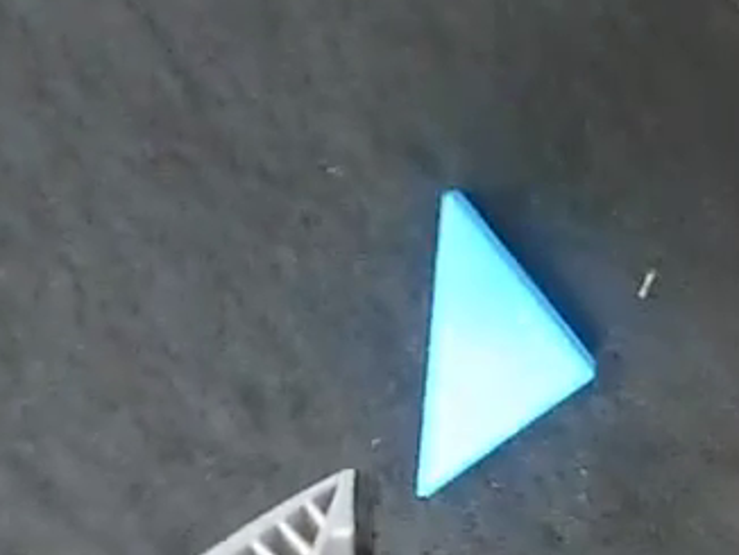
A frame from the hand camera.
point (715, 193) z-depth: 14.4 cm
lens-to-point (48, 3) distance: 15.8 cm
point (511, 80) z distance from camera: 14.7 cm
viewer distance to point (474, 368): 15.4 cm
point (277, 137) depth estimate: 15.5 cm
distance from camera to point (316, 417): 16.3 cm
